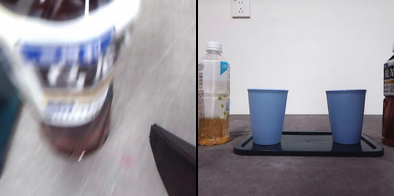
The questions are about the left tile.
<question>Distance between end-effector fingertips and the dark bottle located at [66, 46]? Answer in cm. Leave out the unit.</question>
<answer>6</answer>
